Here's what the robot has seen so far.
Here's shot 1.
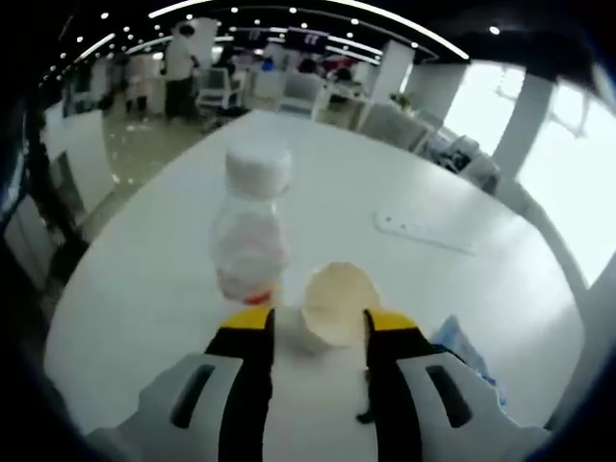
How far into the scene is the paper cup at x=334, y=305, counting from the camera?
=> Somewhere near 148 mm.
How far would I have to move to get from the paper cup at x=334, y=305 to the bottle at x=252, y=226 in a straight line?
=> 86 mm or so.
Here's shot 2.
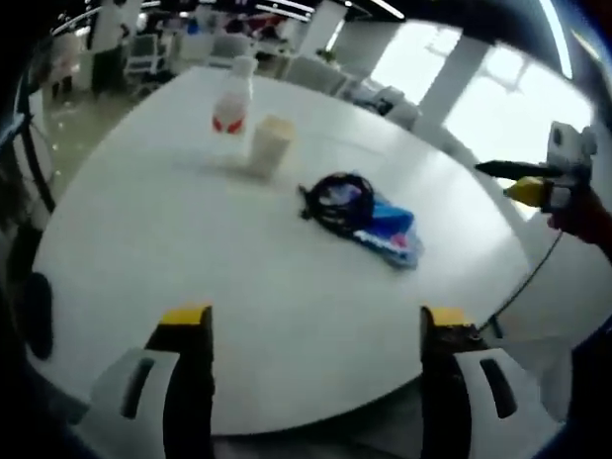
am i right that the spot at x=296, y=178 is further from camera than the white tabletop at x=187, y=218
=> yes
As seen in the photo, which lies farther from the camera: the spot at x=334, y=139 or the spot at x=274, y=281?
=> The spot at x=334, y=139, by depth.
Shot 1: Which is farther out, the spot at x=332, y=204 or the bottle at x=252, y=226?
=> The spot at x=332, y=204 is farther.
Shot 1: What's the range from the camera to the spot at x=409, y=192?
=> 522 mm, roughly.
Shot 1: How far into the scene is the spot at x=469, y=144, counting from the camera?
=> Around 2033 mm.
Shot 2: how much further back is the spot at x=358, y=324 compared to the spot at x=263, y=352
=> That's about 56 mm.
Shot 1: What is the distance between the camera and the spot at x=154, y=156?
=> That's 1619 mm.
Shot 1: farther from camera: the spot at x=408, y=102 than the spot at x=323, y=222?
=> yes
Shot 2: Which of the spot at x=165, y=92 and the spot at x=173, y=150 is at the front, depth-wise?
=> The spot at x=173, y=150 sits closer.
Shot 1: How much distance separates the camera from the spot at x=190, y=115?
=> Close to 2369 mm.
